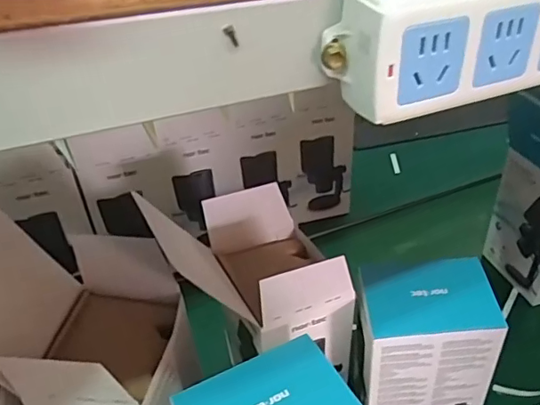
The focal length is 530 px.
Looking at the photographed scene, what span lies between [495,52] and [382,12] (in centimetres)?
6.6

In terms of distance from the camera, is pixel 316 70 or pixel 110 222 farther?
pixel 110 222

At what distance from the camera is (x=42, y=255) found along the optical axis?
60.7cm

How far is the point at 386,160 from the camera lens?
1.242 meters

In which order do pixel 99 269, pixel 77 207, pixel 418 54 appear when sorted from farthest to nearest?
pixel 77 207
pixel 99 269
pixel 418 54

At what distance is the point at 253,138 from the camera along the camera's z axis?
0.914m

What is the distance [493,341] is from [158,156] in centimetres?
55.5

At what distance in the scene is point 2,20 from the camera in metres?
0.193

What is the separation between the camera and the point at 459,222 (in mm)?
1030

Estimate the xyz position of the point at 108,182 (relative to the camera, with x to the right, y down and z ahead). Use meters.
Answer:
(-0.230, -0.026, 0.835)

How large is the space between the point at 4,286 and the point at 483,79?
484 mm

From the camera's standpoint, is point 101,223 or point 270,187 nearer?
point 270,187

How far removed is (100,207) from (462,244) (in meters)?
0.673

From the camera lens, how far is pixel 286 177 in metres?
0.974

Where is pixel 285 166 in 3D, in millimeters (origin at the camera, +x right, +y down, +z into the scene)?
(32, -62, 961)

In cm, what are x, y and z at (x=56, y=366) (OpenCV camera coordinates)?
(-17.8, 14.1, 47.7)

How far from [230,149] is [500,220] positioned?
18.86 inches

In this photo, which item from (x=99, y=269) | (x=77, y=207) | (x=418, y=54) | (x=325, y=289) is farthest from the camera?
(x=77, y=207)

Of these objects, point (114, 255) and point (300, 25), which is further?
point (114, 255)

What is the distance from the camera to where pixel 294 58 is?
24.1cm

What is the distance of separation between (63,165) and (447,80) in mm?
679

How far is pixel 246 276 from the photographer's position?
639 millimetres

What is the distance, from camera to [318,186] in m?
1.031
